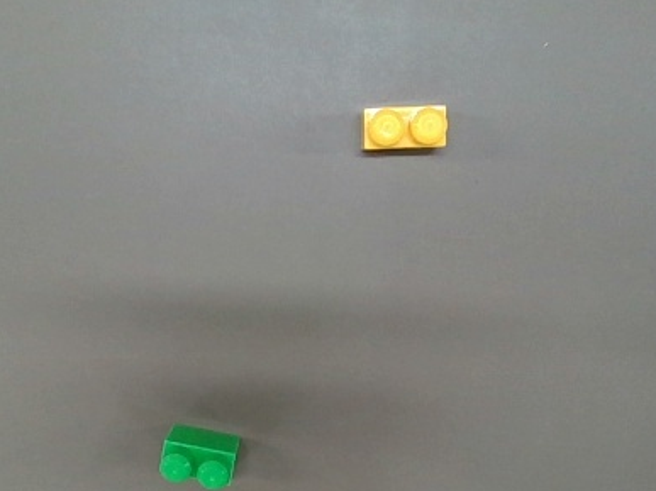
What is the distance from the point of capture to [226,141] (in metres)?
0.55

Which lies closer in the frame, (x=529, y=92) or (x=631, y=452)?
(x=529, y=92)

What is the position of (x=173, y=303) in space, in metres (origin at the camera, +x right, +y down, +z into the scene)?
(-0.134, 0.051, 0.561)

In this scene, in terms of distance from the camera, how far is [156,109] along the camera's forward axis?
0.54 meters

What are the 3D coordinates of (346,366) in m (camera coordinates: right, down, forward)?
(0.016, 0.107, 0.574)

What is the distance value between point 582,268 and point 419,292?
0.14 metres

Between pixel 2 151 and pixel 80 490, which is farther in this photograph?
pixel 80 490

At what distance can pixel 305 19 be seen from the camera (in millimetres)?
535

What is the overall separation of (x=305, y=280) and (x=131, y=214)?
15.9 centimetres

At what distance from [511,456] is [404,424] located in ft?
0.33

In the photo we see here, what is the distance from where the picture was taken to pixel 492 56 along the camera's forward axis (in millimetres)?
545

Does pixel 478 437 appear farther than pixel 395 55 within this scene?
Yes

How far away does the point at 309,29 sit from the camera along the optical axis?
0.54 m

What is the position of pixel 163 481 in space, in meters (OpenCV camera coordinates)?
(-0.152, 0.219, 0.583)

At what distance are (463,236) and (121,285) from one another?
0.967 feet

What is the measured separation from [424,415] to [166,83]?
0.36 metres

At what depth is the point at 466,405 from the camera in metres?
0.58

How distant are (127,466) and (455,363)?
31.1cm

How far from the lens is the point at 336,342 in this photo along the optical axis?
57.1 cm

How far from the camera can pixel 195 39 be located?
1.749 ft

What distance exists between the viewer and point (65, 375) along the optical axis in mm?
566
